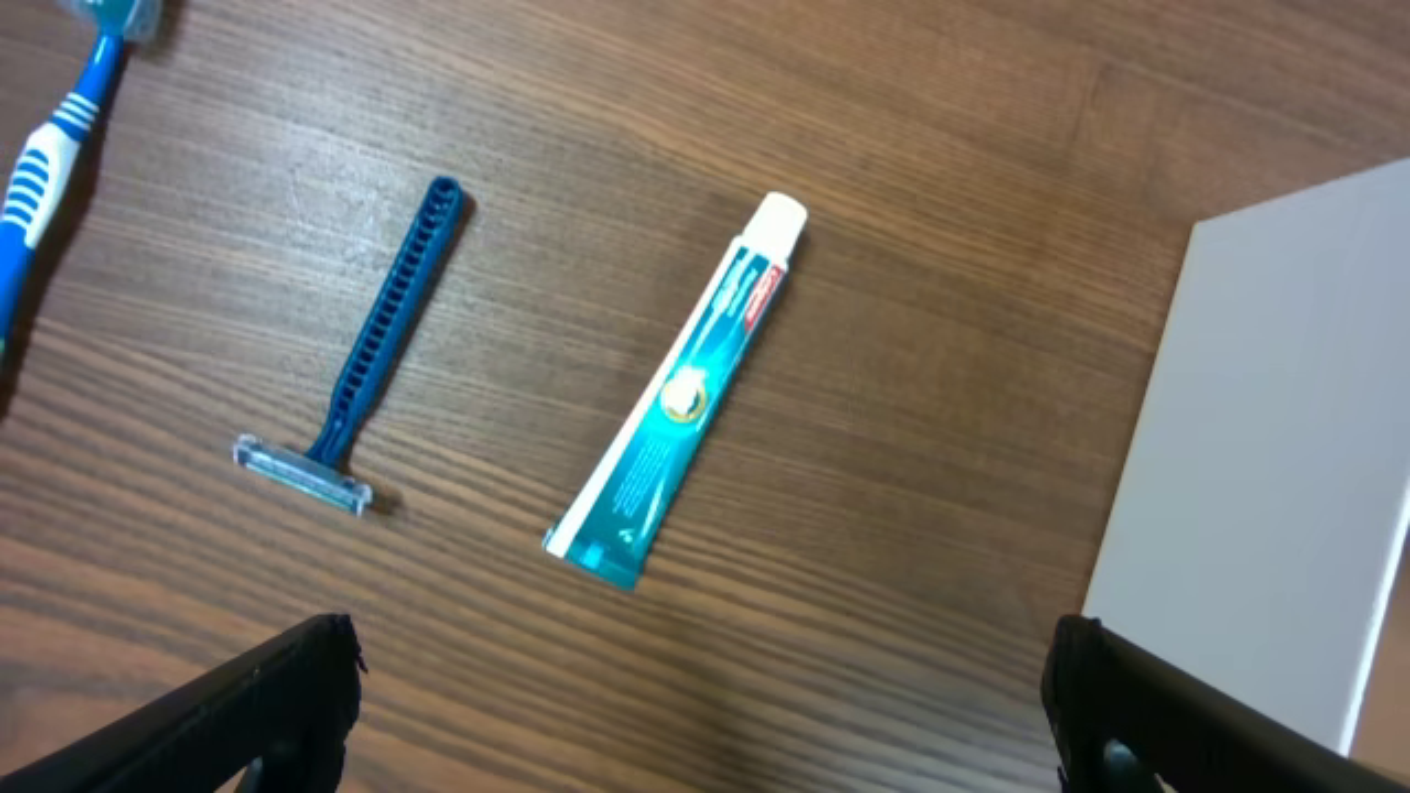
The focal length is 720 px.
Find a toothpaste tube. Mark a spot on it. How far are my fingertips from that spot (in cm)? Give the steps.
Where the fingertips would meet: pixel (699, 651), depth ≈ 9.5 cm
Toothpaste tube: pixel (600, 538), depth ≈ 24.4 cm
Ahead = object depth - fingertip depth = 24.4 - 9.5 = 14.9 cm
Right of the fingertips ≈ -3.5 cm
Down from the fingertips ≈ 1.4 cm
Distance = √(ahead² + right² + down²) = √(14.9² + (-3.5)² + 1.4²) = 15.4 cm
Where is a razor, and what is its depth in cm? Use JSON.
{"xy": [305, 472], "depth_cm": 22.4}
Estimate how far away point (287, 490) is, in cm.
23.9
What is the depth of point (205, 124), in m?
0.237
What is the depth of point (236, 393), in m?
0.237
